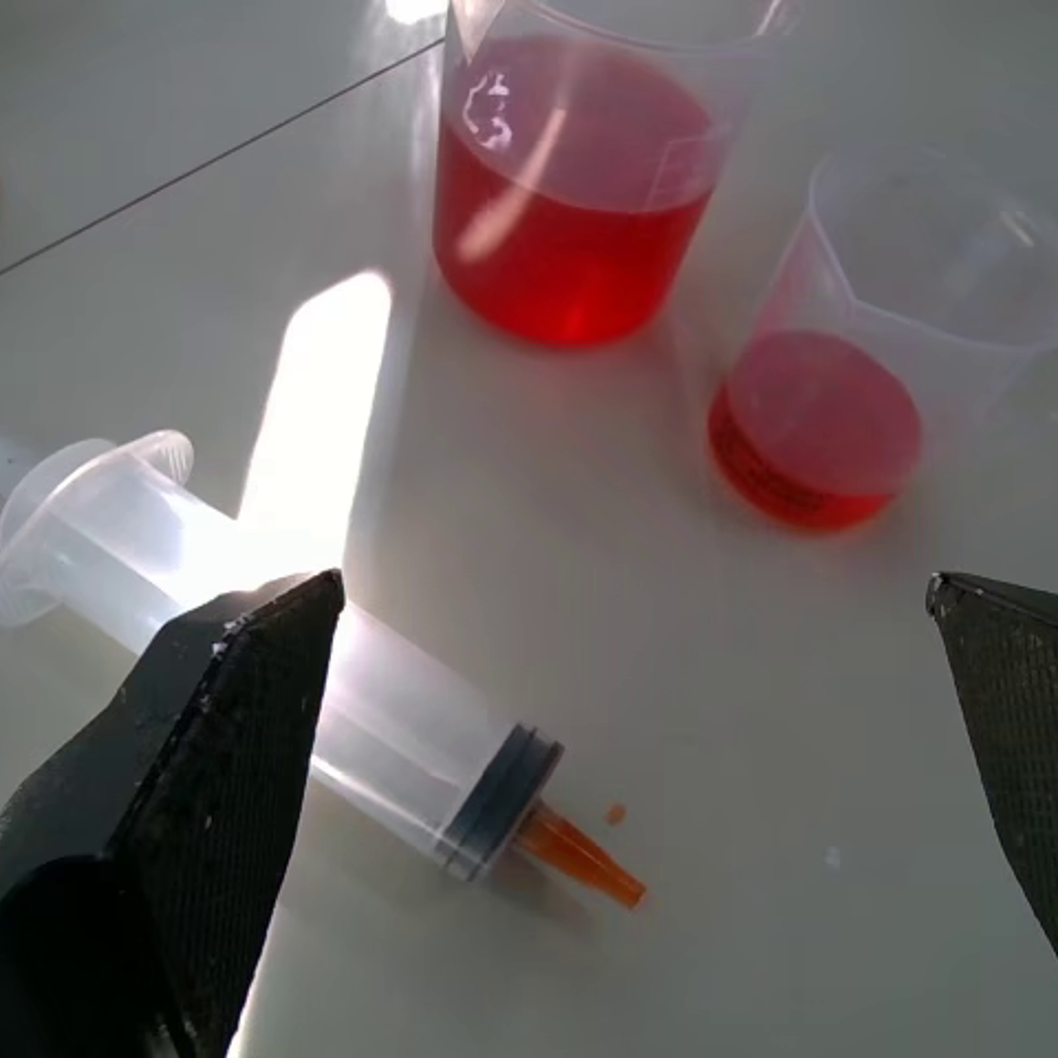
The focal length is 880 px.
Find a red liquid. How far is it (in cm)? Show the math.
Location: (569, 208)
Endpoints: (436, 170), (699, 214)
Size in the image = √((699 - 436)² + (214 - 170)²) = 267 px
Physical size ≈ 8.3 cm
Distance = focal length × physical size / size in the image = 880 × 8.3 / 267 = 27.4 cm
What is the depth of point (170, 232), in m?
0.300
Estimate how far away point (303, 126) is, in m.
0.343
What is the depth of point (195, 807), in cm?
6.4
